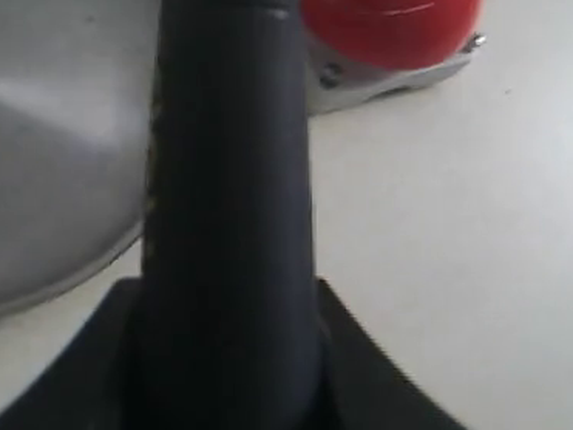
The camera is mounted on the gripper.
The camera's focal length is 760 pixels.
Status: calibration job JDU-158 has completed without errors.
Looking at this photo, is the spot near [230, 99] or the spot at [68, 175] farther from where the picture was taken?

The spot at [68, 175], by depth.

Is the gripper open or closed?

The gripper appears to be closed.

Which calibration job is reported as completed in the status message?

JDU-158

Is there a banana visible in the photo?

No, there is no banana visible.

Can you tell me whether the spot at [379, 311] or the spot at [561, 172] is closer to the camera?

The spot at [379, 311] is nearer the lens.

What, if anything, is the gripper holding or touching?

Nothing that can be clearly seen.

